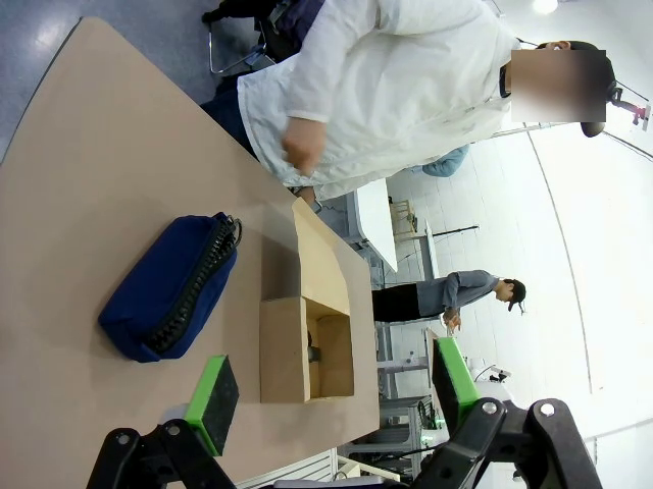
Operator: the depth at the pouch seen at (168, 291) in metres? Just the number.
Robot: 0.35
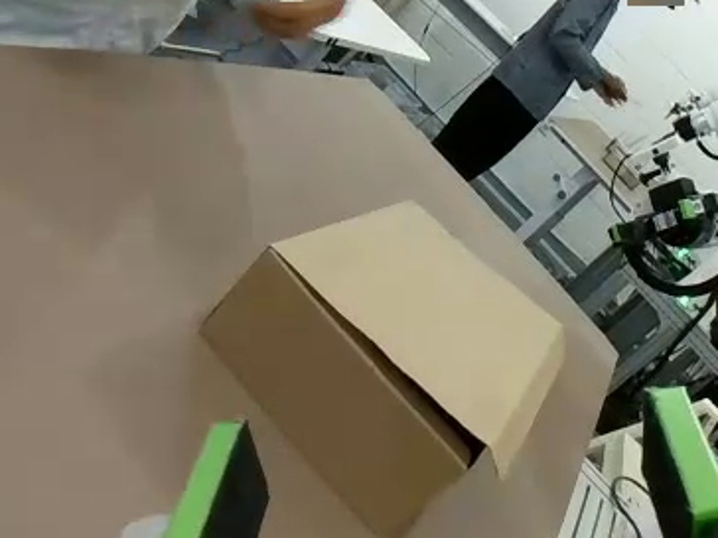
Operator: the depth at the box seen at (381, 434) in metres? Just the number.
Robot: 0.43
